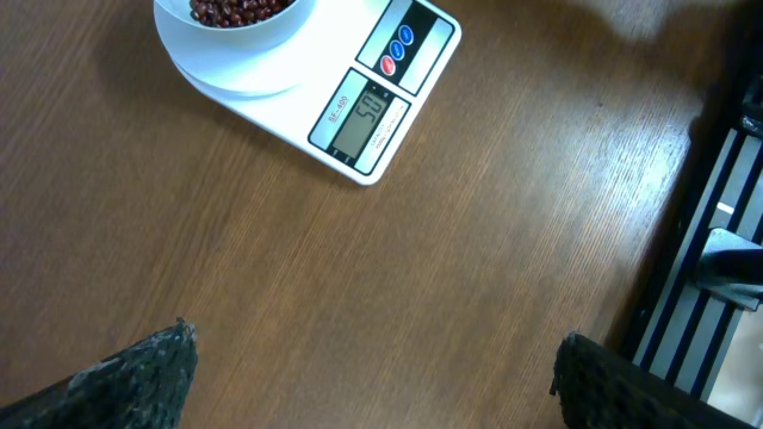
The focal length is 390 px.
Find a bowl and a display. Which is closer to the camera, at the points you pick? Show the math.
Bowl: at (260, 36), depth ≈ 25.0 cm
Display: at (364, 118), depth ≈ 29.8 cm
Depths: 25.0 < 29.8
Answer: bowl
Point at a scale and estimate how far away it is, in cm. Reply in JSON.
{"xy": [332, 89], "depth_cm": 29.6}
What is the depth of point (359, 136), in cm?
29.7
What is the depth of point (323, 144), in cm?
29.3
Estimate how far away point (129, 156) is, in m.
0.31
